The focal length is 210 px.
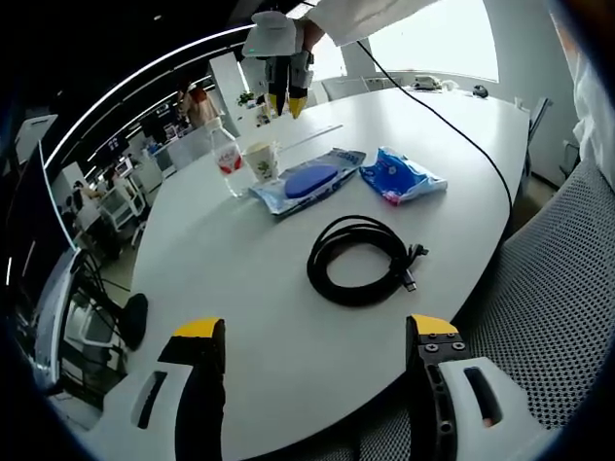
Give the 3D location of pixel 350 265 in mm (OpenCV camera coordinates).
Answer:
(48, 39, 222)

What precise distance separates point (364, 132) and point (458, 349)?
589 millimetres

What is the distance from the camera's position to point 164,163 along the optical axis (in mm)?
2142

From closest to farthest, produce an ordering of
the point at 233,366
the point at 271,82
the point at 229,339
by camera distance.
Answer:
the point at 233,366
the point at 229,339
the point at 271,82

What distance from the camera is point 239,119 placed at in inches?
112.35

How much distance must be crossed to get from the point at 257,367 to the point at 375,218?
9.01 inches

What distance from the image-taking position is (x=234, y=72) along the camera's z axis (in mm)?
4128

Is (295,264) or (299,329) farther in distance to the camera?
(295,264)

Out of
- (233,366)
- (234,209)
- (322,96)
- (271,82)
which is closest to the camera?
(233,366)

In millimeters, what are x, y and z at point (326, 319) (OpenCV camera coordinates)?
(18, 86, 185)

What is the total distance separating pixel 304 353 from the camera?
6.45 inches

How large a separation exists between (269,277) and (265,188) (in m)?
0.201

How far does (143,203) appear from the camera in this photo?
230.1cm

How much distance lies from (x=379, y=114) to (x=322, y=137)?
302 mm

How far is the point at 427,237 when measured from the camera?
0.216m

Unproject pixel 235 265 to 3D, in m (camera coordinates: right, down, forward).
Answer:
(-0.100, 0.048, 0.274)

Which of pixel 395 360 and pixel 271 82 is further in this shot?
pixel 271 82

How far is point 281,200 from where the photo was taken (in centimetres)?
35.2

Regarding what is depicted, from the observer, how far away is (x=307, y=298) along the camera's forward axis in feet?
0.681

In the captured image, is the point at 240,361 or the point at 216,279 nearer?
the point at 240,361

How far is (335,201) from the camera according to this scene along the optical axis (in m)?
0.317

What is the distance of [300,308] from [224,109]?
19.582ft

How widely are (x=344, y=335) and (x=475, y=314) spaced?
130 millimetres
